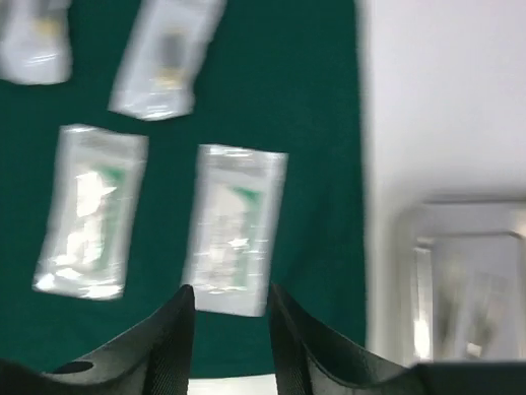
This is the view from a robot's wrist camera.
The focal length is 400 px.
Give the distance from the end effector fingertips to the green cloth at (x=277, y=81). No need to be exact. Reply in plain English.
=> The distance separating the green cloth from the fingertips is 218 millimeters.
